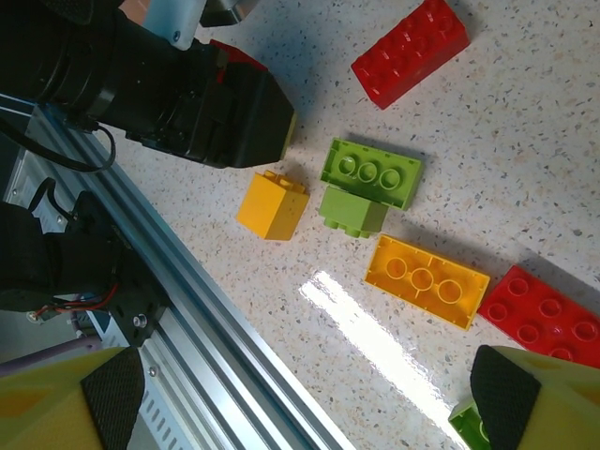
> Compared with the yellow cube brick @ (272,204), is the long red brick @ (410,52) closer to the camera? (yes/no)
yes
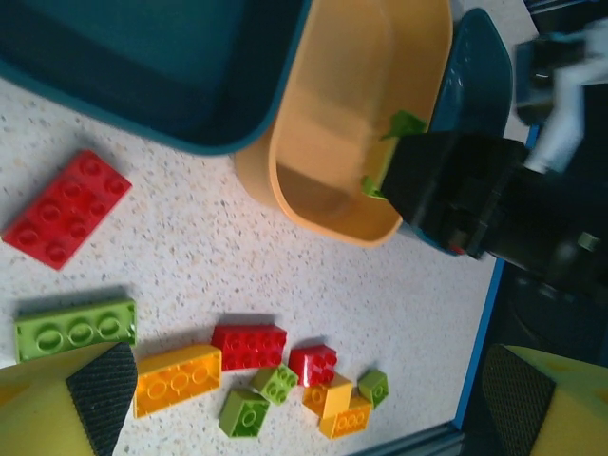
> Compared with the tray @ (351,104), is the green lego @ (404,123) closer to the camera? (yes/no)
yes
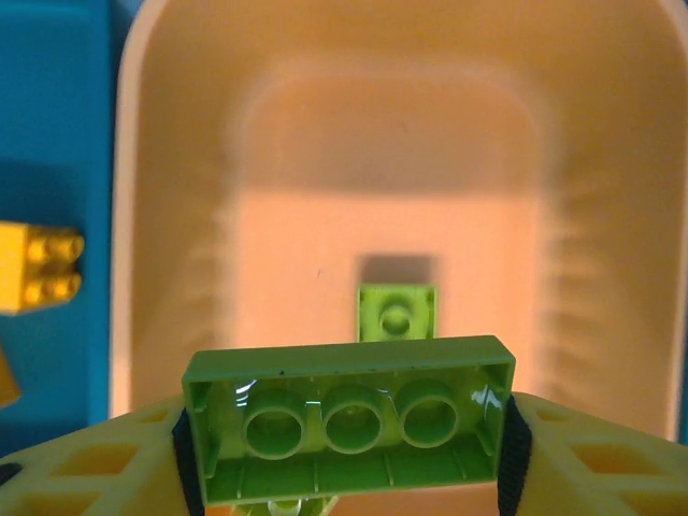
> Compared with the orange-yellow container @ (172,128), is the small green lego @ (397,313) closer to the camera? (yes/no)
no
